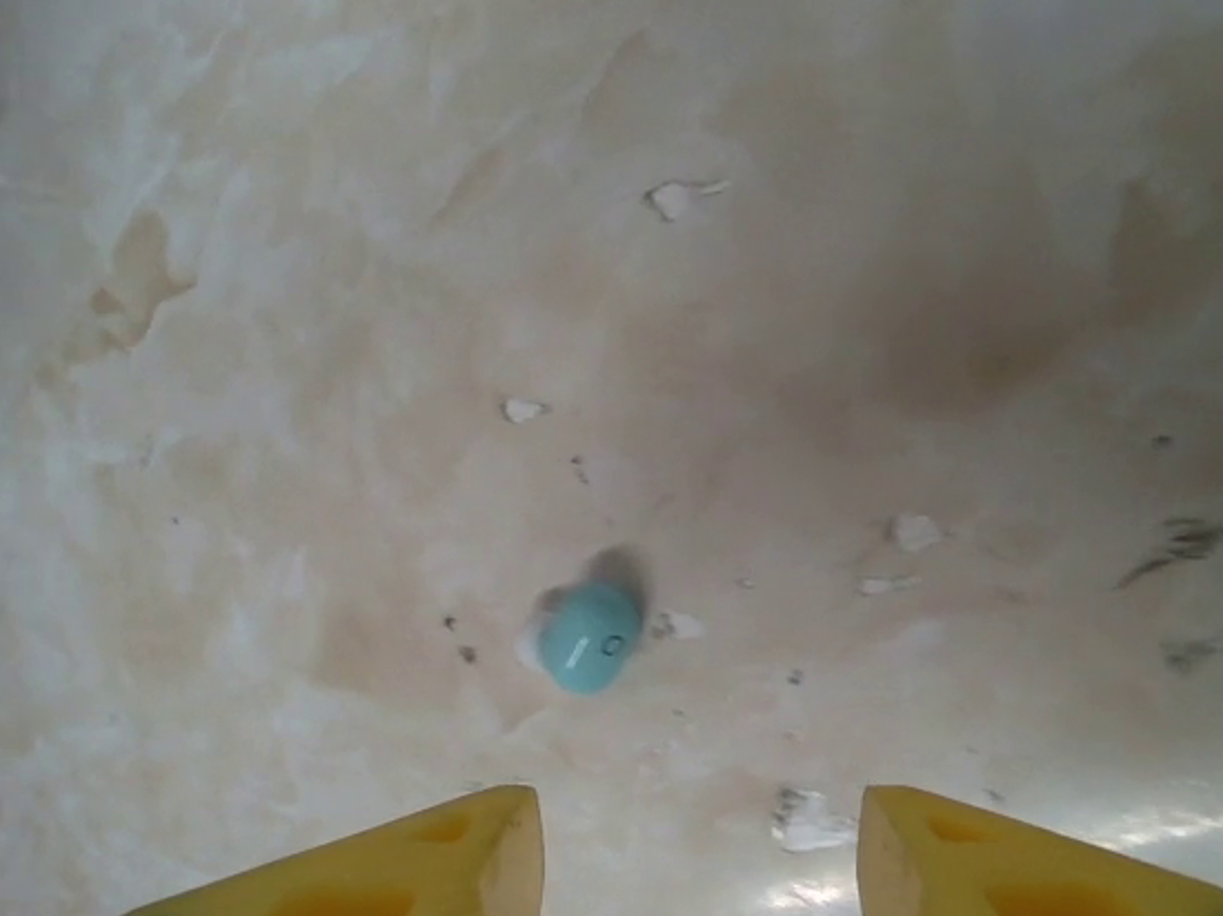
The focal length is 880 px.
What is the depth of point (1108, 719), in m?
0.13
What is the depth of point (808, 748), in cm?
15.7
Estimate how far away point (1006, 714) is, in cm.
14.1
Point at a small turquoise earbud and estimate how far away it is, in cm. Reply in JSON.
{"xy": [590, 639], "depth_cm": 16.6}
